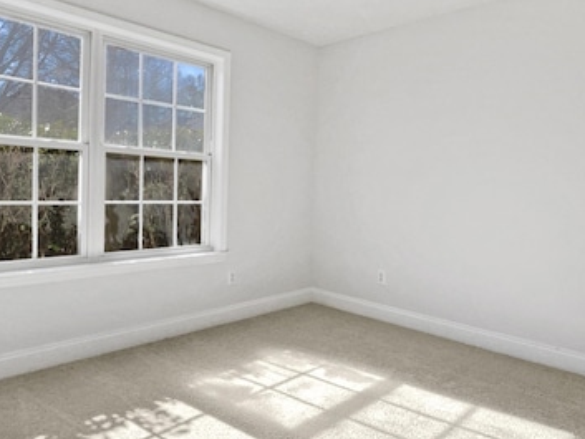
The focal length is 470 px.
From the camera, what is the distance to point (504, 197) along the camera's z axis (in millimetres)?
3408

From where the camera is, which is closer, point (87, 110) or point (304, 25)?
point (87, 110)

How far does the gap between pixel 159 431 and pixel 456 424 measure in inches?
57.7

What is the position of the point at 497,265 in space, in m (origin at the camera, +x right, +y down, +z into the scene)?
(1.53, 0.34, 3.47)

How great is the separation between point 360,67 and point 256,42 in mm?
984

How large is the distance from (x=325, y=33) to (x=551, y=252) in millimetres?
2667

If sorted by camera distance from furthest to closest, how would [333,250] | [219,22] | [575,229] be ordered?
[333,250]
[219,22]
[575,229]

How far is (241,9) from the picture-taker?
149 inches

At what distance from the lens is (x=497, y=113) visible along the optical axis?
3410 millimetres

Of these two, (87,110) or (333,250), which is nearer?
(87,110)

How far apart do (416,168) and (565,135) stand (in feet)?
3.84

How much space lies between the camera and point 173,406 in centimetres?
257

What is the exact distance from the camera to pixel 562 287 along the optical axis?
3.14 m

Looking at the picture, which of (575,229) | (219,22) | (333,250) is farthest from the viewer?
(333,250)

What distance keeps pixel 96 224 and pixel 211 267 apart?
3.30 ft

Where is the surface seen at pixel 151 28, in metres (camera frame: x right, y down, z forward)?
(-1.01, -1.39, 3.39)

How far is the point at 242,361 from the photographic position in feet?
10.6

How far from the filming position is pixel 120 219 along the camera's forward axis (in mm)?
3490

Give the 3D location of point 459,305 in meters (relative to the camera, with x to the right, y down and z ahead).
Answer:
(1.33, 0.67, 3.70)

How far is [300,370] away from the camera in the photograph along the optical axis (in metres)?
3.10

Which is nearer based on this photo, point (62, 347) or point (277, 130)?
point (62, 347)

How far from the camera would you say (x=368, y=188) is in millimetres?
4299

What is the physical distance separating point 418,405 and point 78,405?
182 centimetres
